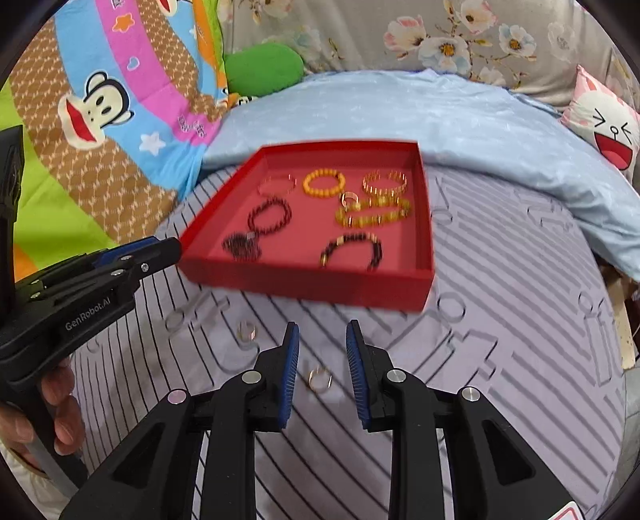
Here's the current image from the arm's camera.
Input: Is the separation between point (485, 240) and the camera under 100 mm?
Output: No.
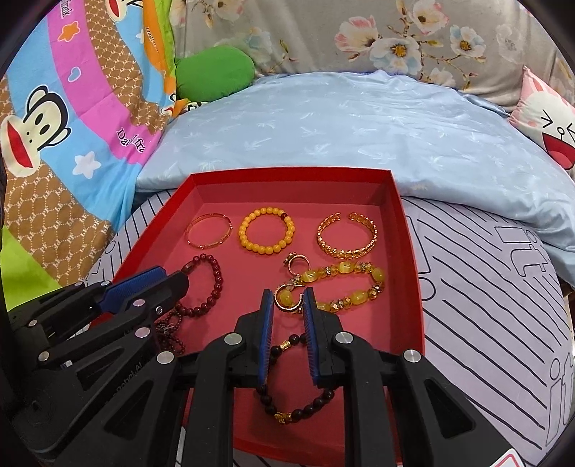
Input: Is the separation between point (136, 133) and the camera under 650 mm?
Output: Yes.
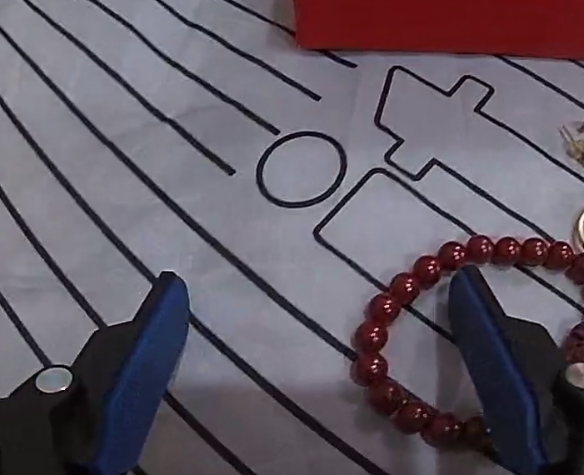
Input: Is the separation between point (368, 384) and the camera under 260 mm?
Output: Yes.
